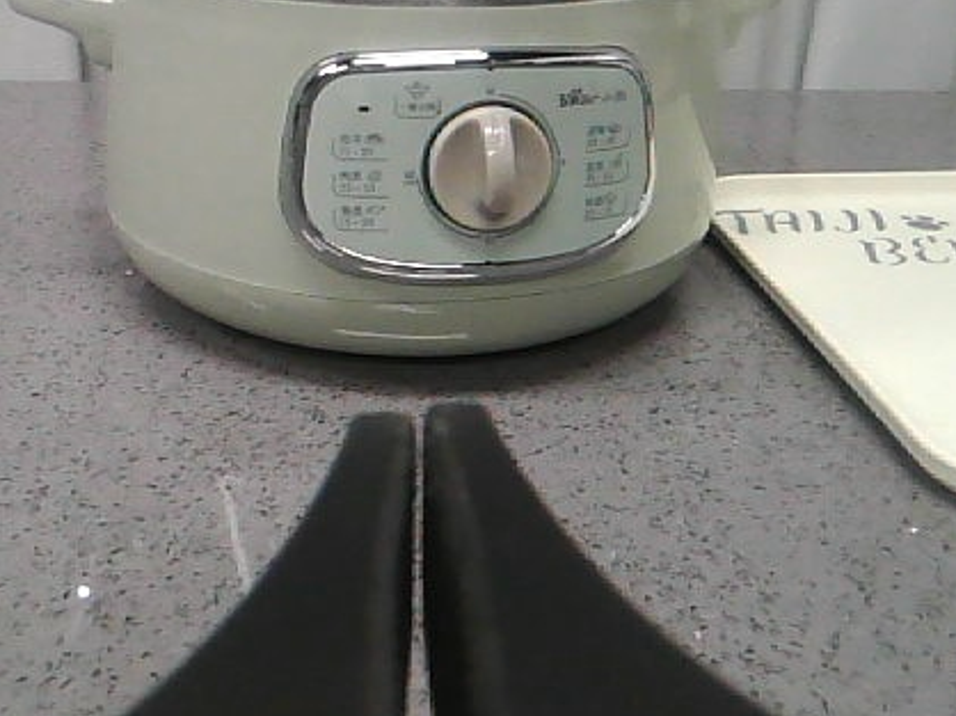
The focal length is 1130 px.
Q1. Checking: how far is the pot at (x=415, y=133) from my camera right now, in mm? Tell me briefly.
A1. Maybe 341 mm.

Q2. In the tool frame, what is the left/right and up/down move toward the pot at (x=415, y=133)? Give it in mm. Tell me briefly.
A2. It's 4 mm to the right and 35 mm down.

